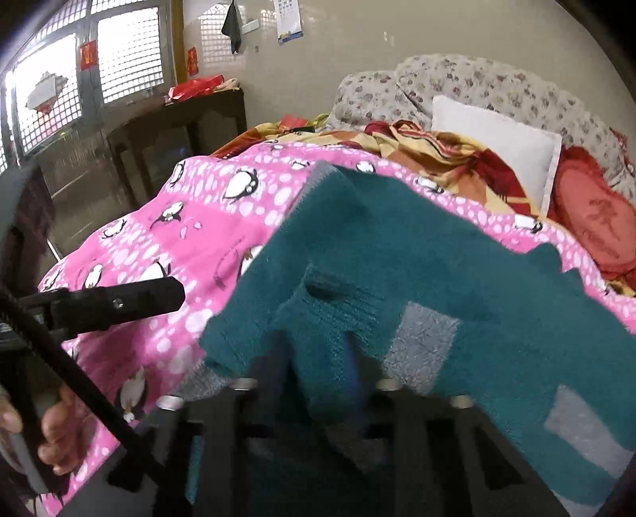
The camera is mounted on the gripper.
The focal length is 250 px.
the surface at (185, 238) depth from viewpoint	0.23 meters
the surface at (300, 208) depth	0.16 meters
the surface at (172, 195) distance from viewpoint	0.31 meters
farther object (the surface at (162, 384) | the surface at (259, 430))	the surface at (162, 384)
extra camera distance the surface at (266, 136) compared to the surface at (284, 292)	0.51 meters
